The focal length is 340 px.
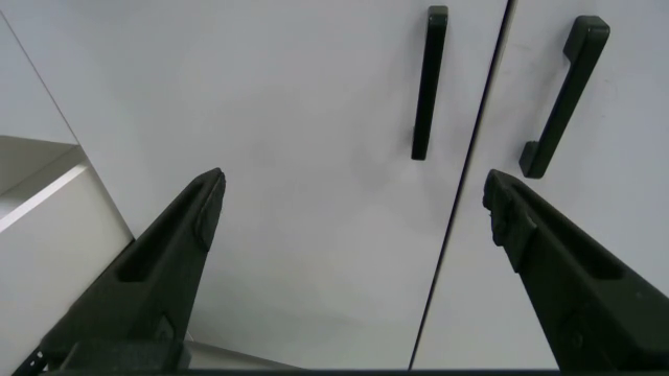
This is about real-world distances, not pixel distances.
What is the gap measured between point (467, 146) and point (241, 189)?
8.32 inches

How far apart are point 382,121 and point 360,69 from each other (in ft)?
0.145

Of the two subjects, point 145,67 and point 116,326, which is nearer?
point 116,326

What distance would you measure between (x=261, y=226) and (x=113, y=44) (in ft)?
0.681

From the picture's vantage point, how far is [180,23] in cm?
25.2

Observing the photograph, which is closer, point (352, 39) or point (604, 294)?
point (604, 294)

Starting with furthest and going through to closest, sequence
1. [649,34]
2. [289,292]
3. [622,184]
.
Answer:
[289,292], [622,184], [649,34]

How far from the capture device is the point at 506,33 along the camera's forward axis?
0.219 metres

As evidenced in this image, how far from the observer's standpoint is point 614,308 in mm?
70

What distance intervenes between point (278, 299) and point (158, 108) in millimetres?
272

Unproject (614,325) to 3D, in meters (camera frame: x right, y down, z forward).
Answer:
(0.056, 0.027, 0.067)

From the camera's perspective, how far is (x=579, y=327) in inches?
3.07

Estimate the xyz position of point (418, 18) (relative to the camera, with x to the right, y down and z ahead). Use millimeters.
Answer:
(56, -110, 222)

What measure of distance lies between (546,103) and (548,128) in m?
0.024

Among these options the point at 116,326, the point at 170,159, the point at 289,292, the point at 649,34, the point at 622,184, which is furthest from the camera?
the point at 289,292

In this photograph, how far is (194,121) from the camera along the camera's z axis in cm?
30.3

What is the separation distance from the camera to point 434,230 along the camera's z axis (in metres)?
0.326

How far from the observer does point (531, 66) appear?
22.6 cm

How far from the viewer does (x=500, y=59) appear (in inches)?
8.97

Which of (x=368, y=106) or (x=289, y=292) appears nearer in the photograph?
(x=368, y=106)

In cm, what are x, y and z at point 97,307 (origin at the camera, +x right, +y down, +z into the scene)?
(-4.7, 2.4, 6.9)

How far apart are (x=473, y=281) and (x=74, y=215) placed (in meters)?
0.442

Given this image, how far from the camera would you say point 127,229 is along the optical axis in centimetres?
45.7
